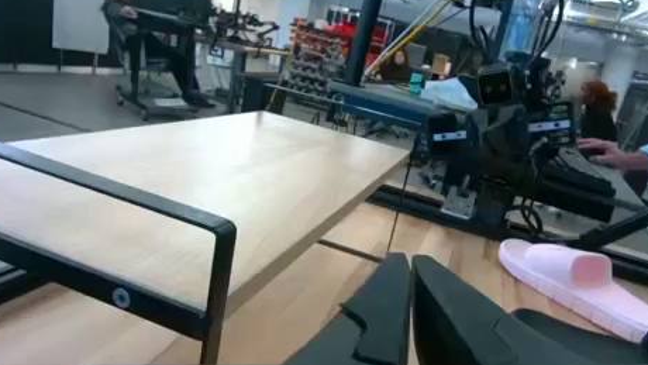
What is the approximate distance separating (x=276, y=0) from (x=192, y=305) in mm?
3716

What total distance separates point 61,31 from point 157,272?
3962mm

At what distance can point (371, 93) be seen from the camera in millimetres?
929

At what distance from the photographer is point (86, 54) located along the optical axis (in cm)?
377.6

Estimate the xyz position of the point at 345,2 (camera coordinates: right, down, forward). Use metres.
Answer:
(0.171, -1.346, 3.435)

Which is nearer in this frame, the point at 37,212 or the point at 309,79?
the point at 37,212

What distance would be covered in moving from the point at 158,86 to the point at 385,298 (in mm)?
3846

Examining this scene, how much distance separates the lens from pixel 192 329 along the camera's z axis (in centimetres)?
19.7

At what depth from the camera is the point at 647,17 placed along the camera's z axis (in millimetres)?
3004

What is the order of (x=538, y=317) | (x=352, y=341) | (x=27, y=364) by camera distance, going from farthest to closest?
(x=538, y=317) > (x=27, y=364) > (x=352, y=341)

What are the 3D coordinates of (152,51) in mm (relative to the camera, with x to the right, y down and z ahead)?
(-1250, -964, 3515)

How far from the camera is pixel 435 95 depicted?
1059 mm

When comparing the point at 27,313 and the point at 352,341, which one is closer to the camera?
the point at 352,341

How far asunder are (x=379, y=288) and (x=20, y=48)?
4183 mm

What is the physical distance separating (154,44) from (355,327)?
3.792m

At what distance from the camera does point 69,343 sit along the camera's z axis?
0.311 m

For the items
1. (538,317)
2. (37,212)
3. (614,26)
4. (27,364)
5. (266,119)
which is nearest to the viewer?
(37,212)

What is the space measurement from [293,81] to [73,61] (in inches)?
68.23

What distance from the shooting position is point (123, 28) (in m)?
3.432

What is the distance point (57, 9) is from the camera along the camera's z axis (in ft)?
11.425

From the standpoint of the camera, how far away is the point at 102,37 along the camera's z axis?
11.985ft

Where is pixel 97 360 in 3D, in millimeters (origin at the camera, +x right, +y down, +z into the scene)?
(-143, 113, 301)

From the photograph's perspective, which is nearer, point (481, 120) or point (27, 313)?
point (27, 313)
